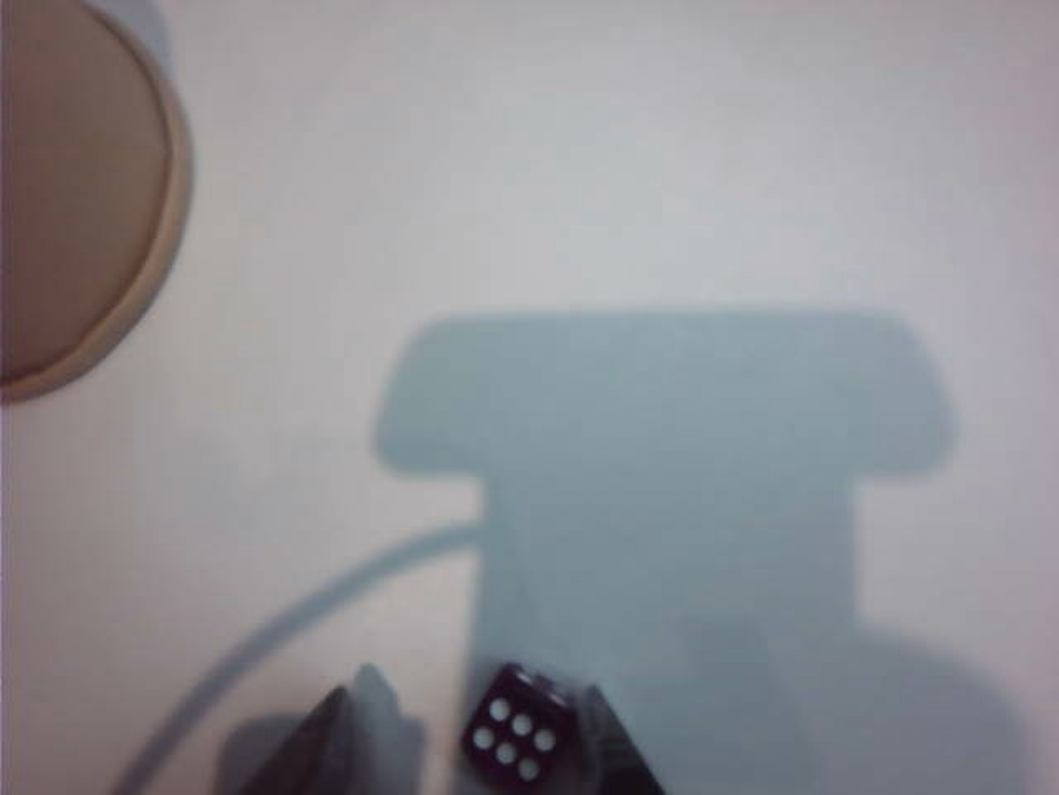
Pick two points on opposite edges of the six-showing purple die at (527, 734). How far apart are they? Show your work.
True size ≈ 1.3 cm
Endpoints: (476, 706), (560, 752)
Size in the image = √((560 - 476)² + (752 - 706)²) = 96 px
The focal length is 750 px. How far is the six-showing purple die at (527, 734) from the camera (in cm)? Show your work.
Distance = focal length × true size / size in the image = 750 × 1.3 / 96 = 10.2 cm
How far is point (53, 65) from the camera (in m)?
0.101
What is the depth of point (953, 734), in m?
0.101
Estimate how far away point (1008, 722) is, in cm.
10.1
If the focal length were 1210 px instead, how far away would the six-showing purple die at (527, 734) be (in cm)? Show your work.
Distance = focal length × true size / size in the image = 1210 × 1.3 / 96 = 16.4 cm
